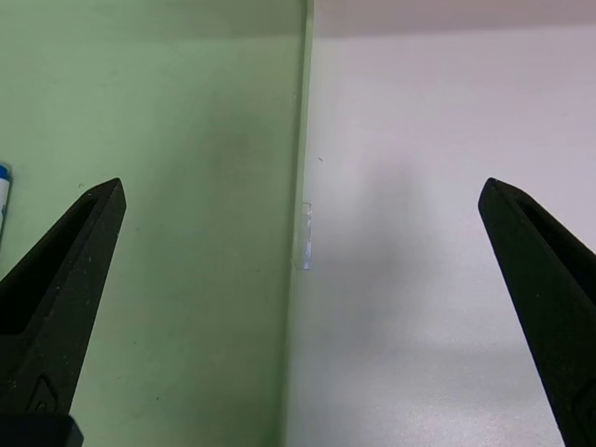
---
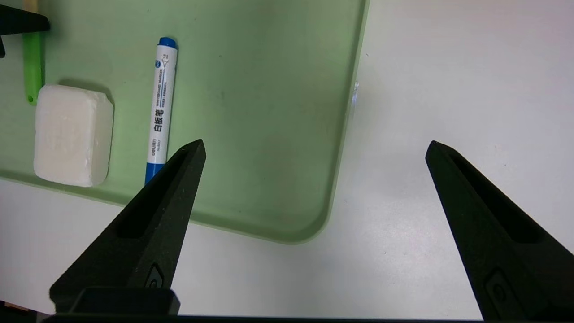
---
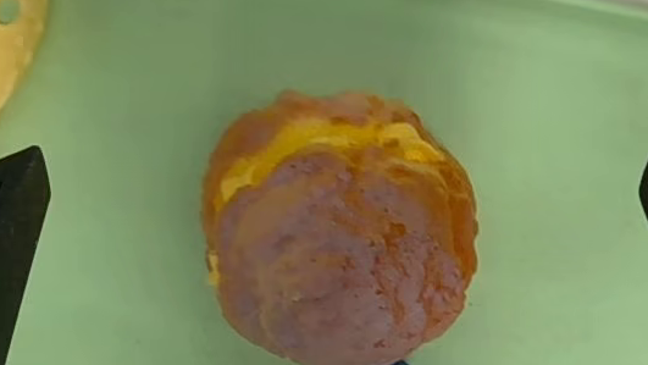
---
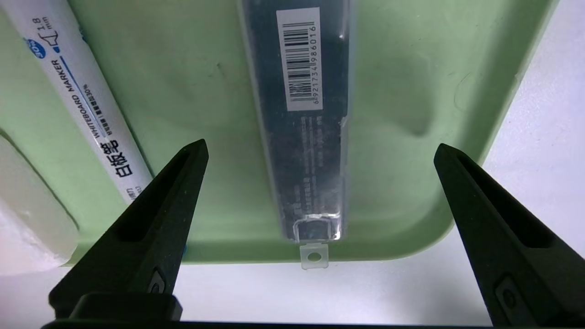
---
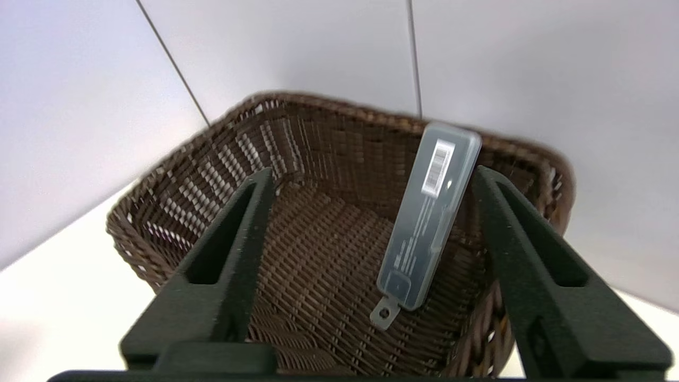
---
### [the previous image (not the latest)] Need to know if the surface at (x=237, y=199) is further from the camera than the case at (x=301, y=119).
yes

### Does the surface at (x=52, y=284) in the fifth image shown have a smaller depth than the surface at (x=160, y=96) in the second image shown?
no

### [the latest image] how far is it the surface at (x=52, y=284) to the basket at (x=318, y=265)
32.4 cm

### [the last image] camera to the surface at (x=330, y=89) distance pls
31.5 cm

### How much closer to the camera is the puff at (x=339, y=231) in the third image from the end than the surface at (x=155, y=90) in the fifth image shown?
30.8 cm

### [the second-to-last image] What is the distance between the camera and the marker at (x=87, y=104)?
10.8 cm

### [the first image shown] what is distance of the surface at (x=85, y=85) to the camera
24.8 cm

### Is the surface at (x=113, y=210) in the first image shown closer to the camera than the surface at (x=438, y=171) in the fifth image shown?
yes

